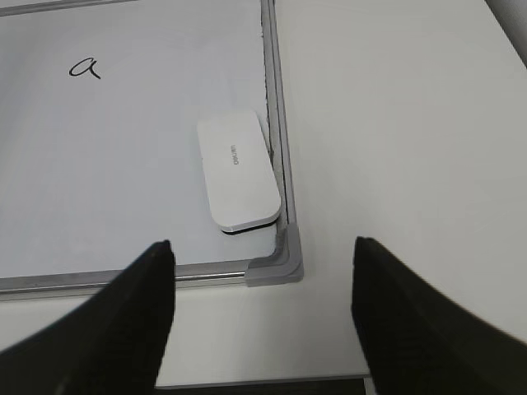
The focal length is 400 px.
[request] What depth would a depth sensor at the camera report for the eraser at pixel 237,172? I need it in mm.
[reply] Roughly 382 millimetres.
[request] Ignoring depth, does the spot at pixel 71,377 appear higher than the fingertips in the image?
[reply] No.
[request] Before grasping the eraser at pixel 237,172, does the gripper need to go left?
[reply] Yes.
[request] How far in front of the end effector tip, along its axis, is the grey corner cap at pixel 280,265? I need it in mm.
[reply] The grey corner cap at pixel 280,265 is 172 millimetres ahead.
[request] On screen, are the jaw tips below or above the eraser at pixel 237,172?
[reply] The jaw tips appear below the eraser at pixel 237,172 in the image.
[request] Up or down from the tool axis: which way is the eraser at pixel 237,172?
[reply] In gripper coordinates, the vertical direction toward the eraser at pixel 237,172 is down.
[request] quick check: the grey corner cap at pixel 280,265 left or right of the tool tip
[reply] Pretty sure it's right.
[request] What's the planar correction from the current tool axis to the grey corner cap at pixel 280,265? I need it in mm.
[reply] The in-plane displacement from the gripper axis to the grey corner cap at pixel 280,265 amounts to 18 millimetres right and 124 millimetres down.
